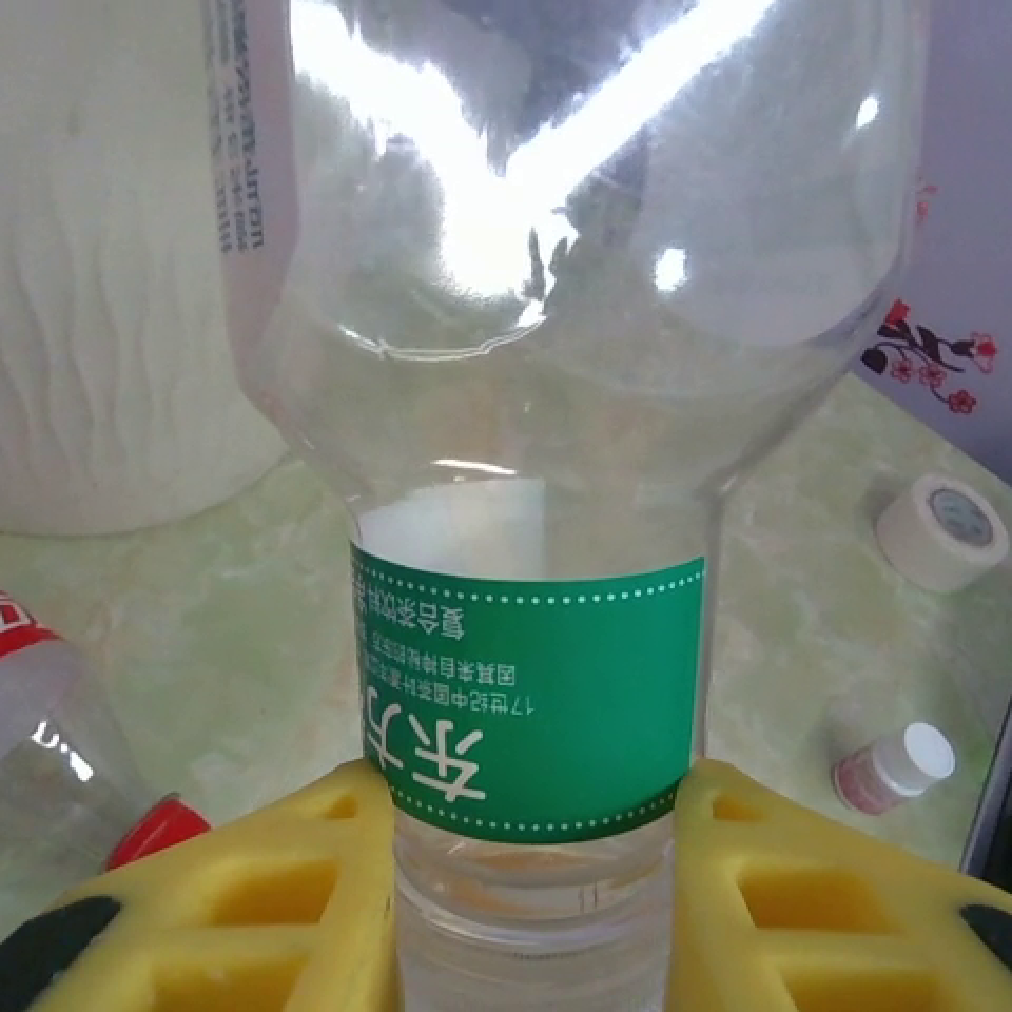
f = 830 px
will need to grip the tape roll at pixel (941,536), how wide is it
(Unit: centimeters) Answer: 6.3
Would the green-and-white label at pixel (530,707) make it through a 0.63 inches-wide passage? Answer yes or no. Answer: no
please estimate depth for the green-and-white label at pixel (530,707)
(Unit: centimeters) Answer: 7.6
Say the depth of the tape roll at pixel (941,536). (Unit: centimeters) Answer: 48.0
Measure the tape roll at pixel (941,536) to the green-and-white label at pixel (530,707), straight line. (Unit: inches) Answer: 18.6
